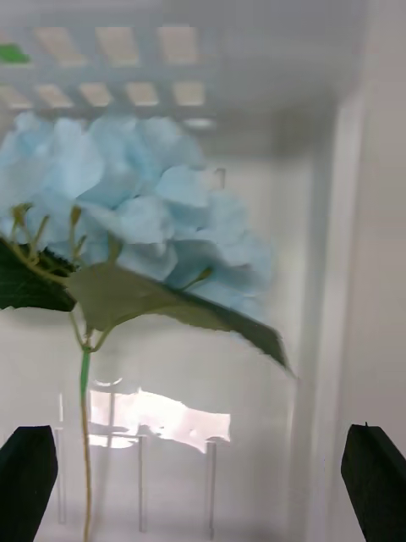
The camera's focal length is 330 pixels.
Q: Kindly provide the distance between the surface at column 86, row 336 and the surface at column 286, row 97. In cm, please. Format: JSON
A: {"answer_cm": 18.7}
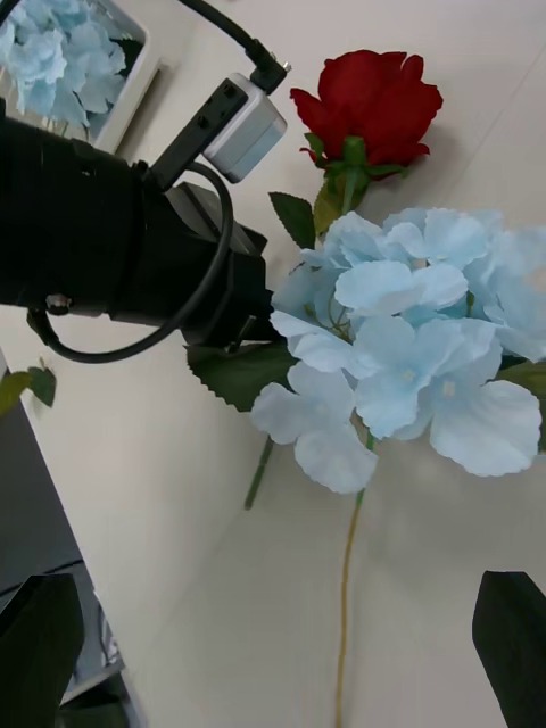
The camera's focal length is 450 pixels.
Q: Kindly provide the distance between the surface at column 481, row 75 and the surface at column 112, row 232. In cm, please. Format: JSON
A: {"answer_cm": 25.4}
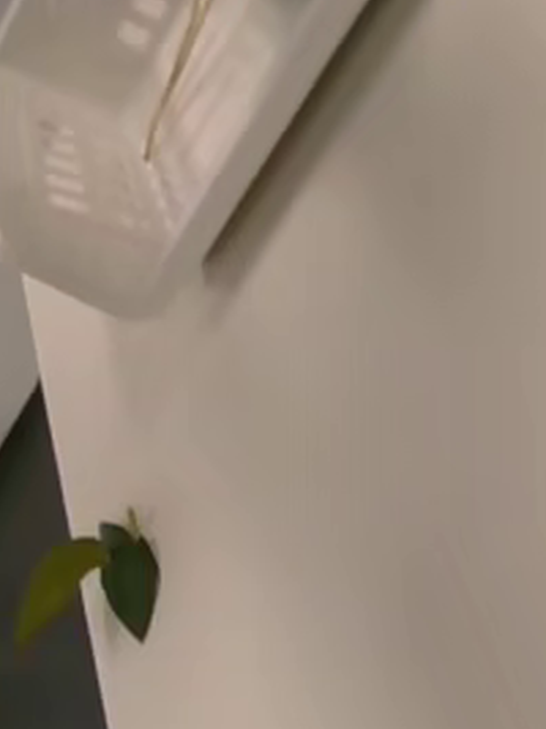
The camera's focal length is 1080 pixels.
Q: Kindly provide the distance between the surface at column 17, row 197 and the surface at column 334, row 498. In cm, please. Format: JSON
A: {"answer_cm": 29.2}
